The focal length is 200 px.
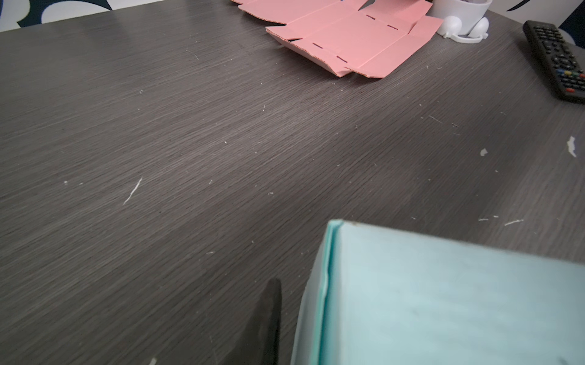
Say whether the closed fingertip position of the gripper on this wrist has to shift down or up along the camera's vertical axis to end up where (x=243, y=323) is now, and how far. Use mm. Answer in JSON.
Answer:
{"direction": "down", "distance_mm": 38}

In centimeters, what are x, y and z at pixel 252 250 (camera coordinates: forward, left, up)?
(15.1, 3.5, -5.3)

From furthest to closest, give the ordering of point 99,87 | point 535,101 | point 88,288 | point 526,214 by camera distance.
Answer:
1. point 535,101
2. point 99,87
3. point 526,214
4. point 88,288

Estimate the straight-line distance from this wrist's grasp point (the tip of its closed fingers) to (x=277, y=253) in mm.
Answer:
60

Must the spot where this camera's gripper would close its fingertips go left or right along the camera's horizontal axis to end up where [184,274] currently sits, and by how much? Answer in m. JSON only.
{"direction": "left", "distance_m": 0.079}

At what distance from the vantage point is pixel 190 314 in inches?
5.10

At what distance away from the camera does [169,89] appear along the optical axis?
235 millimetres

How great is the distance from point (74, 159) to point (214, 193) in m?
0.130

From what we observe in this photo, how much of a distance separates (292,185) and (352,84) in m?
0.158

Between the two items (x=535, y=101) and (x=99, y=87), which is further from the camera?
(x=535, y=101)

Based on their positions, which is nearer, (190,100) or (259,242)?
(259,242)

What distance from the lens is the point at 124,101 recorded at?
22.1 centimetres

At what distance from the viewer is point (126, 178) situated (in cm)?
17.5

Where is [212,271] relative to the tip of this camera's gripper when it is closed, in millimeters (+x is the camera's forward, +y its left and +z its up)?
(49, 60, -13)

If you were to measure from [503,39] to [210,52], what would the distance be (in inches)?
19.19

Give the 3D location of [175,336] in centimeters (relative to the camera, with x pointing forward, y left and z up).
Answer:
(12.3, 7.6, -9.2)

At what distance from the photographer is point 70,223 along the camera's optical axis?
0.153 meters

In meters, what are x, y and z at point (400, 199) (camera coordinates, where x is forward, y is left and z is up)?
(0.181, -0.088, -0.021)

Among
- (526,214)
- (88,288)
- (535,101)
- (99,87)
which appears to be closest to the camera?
(88,288)

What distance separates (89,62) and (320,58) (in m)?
0.287

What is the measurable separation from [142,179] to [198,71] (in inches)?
5.89

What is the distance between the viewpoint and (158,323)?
0.126 m

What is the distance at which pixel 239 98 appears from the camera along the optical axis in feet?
0.770

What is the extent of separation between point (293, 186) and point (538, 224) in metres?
0.214

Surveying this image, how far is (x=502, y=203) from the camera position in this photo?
7.30 inches

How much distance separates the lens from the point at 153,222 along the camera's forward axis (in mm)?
157

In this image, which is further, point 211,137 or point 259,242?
point 211,137
